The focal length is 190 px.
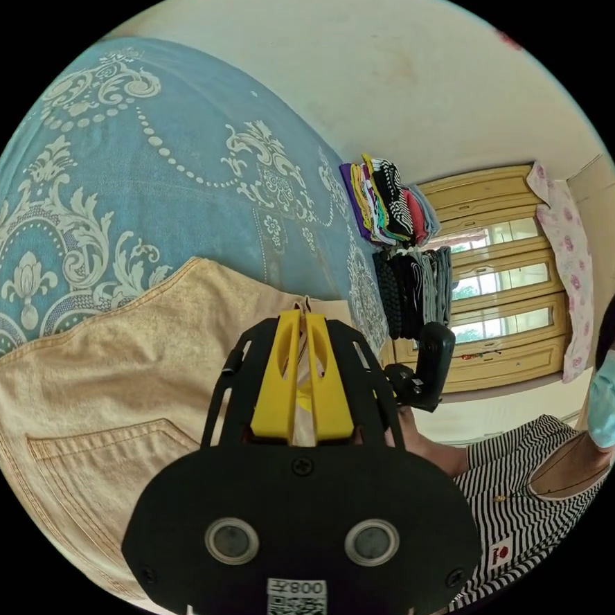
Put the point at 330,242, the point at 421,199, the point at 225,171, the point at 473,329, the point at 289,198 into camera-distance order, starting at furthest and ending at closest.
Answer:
the point at 473,329 > the point at 421,199 > the point at 330,242 > the point at 289,198 > the point at 225,171

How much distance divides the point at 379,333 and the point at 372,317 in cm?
9.8

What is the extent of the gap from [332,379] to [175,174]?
1.122ft

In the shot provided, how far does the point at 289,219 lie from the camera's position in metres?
0.45

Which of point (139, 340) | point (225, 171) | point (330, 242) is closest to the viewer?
point (139, 340)

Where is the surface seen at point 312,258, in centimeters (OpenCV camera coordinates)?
(1.4, -12.8, 50.0)

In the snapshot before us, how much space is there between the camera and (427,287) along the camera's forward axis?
978mm

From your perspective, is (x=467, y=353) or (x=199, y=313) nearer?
(x=199, y=313)

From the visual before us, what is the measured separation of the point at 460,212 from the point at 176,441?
2324mm

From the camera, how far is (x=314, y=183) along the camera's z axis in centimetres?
63.5

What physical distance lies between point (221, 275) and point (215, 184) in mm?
184

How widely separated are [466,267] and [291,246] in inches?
77.03

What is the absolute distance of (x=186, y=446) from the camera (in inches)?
5.94

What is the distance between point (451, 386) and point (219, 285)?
2611 millimetres

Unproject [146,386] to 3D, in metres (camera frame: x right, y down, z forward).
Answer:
(-0.159, 0.075, 0.141)

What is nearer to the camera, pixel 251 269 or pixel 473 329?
pixel 251 269

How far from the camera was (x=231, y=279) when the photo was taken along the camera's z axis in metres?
0.25

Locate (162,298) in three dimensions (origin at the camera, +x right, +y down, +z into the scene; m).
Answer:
(-0.154, -0.012, 0.172)

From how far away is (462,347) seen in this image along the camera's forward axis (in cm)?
169.0

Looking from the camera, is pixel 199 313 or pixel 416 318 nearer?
pixel 199 313

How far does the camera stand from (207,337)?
206 millimetres

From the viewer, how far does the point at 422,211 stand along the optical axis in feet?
4.04

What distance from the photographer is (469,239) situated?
1.46 metres
